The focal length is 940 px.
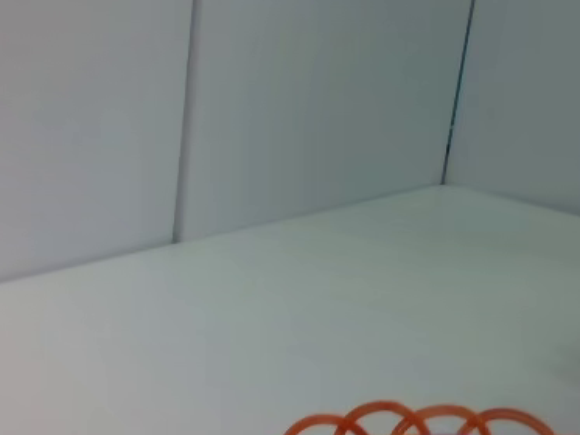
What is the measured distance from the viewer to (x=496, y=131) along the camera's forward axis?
88.1 centimetres

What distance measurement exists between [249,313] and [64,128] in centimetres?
15.0

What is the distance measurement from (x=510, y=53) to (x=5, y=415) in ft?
1.983

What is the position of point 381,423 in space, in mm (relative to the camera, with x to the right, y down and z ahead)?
(42, 94, 430)

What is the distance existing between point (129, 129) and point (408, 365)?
0.741ft

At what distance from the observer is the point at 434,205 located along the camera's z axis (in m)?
0.833

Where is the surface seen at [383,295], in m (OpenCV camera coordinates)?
(0.059, 0.050, 0.594)

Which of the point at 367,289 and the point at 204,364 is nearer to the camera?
the point at 204,364

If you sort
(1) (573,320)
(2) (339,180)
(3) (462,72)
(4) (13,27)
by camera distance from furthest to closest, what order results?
1. (3) (462,72)
2. (2) (339,180)
3. (1) (573,320)
4. (4) (13,27)

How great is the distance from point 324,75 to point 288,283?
19.4 cm

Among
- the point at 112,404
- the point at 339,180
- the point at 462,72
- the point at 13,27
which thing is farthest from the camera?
the point at 462,72

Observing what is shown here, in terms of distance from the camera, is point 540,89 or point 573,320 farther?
point 540,89

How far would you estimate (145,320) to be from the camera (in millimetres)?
514

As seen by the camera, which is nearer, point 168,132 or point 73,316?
point 73,316

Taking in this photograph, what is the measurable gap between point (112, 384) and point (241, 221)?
0.268m

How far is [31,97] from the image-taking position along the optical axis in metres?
0.523

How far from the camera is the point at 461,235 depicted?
29.63 inches

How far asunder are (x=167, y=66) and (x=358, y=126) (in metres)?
0.225

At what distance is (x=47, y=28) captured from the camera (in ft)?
1.699

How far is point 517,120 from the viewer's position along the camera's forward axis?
868 mm

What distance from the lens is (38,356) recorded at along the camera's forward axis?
46.0 cm

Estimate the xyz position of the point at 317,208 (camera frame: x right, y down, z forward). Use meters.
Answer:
(0.023, -0.007, 0.764)

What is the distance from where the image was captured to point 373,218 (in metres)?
0.769
